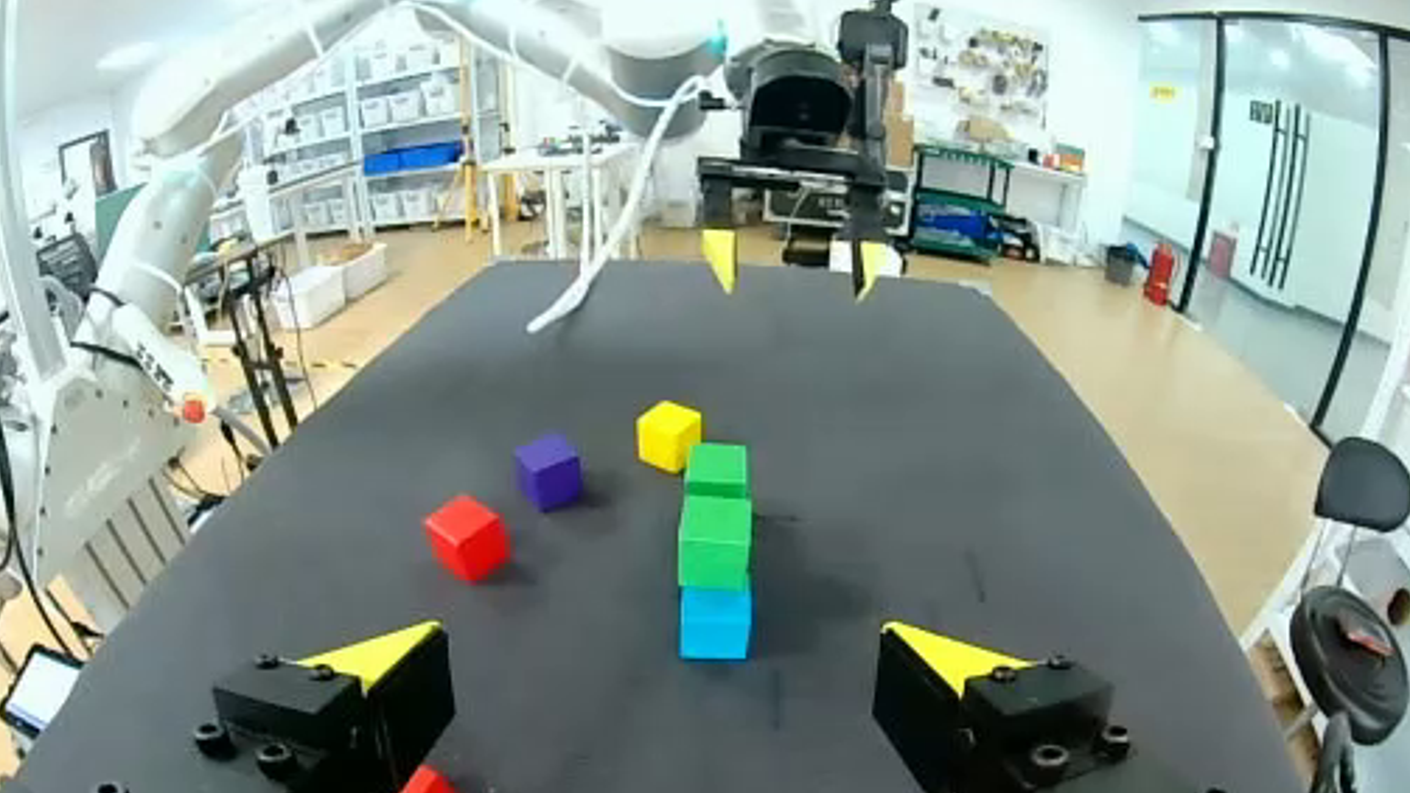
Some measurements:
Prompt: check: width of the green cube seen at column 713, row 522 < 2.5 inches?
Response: yes

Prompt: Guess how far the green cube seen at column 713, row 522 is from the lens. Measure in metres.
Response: roughly 0.250 metres

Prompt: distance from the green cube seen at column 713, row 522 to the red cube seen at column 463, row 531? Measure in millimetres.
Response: roughly 129 millimetres

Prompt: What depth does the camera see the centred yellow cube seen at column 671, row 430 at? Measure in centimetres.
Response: roughly 36.9 centimetres

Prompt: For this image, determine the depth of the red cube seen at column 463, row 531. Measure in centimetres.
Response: roughly 28.4 centimetres

